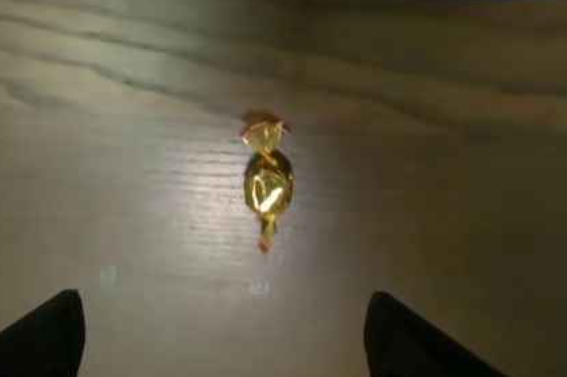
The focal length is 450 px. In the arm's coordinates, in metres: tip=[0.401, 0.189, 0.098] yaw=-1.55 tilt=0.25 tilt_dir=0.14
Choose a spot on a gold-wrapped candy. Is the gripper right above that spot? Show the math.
Gold-wrapped candy: at (267, 183)
Spot straight below the gripper: (239, 164)
Offset right in the picture: about 0.013 m
Offset up in the picture: about -0.004 m
Picture right, in the arm's axes = (cos(yaw), sin(yaw)) = (cos(-1.55), sin(-1.55)) = (0.021, -1.000)
Picture up, in the arm's axes = (-sin(yaw), cos(yaw)) = (1.000, 0.021)
Move = offset right * picture right + offset up * picture up = 0.013 * (0.021, -1.000) + (-0.004) * (1.000, 0.021) = (-0.004, -0.013) m
Target = tip + move = (0.401, 0.189) + (-0.004, -0.013) = (0.397, 0.176) m
Length of the move = sqrt((-0.004)^2 + (-0.013)^2) = 0.014 m
Lined up (within 0.02 m)? 0.014 < 0.02, so yes
